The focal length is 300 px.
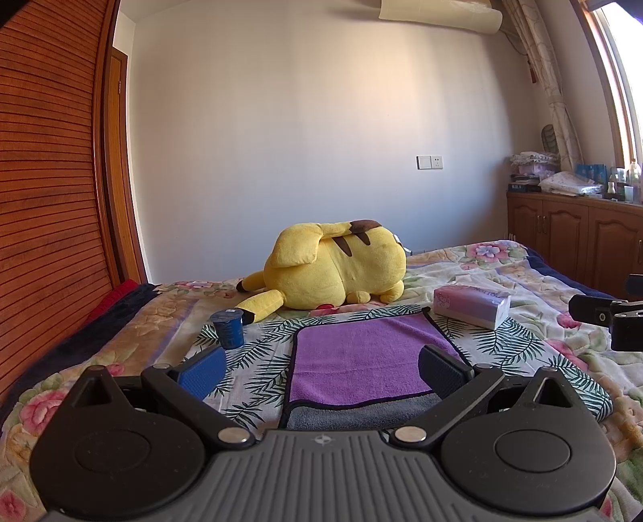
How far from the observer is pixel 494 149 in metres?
1.646

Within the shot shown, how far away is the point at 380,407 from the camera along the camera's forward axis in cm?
35.3

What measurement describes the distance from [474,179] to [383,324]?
1581 mm

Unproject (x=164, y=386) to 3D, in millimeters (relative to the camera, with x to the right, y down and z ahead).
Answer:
(-49, 33, 79)

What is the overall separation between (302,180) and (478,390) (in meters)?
1.743

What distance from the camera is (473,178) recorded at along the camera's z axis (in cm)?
170.3

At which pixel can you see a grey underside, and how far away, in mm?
(354,416), 342 mm

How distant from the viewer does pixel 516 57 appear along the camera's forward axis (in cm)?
142.0

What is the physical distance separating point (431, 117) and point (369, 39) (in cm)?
65.8

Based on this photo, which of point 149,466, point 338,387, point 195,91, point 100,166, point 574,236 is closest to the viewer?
point 149,466

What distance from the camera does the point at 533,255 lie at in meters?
0.946

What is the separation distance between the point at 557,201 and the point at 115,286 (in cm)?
205.0

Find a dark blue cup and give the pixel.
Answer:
(229, 331)

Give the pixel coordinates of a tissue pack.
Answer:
(472, 305)

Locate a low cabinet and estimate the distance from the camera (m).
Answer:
[575, 237], 1.134 m

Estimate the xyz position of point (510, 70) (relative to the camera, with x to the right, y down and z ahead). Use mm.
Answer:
(1356, -1524, 1461)

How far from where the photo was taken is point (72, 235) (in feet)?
1.990

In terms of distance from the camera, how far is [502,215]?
1769 mm

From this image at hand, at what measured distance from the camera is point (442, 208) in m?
1.758

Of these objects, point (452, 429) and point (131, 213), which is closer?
point (452, 429)

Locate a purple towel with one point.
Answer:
(362, 357)

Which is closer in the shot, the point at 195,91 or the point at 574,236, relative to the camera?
the point at 574,236

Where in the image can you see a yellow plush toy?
[338,265]
